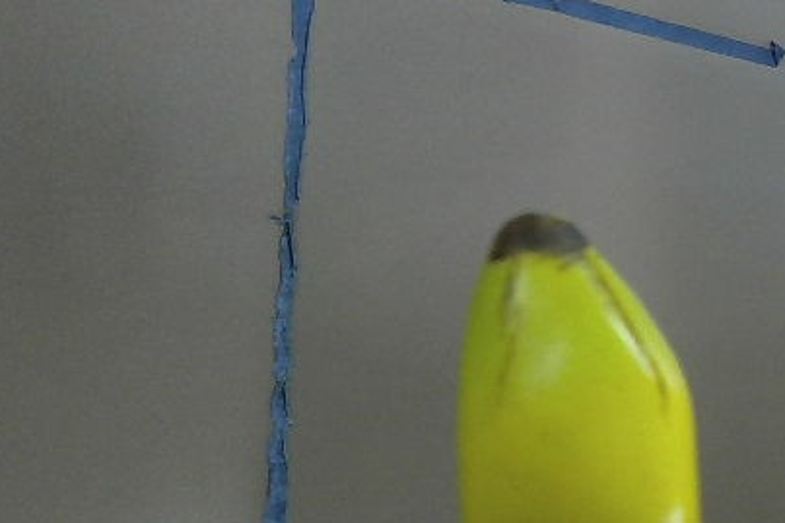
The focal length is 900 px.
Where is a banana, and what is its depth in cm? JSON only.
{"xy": [578, 426], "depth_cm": 11.5}
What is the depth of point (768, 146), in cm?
53.6
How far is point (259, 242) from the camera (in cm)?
33.8
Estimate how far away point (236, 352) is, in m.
0.332
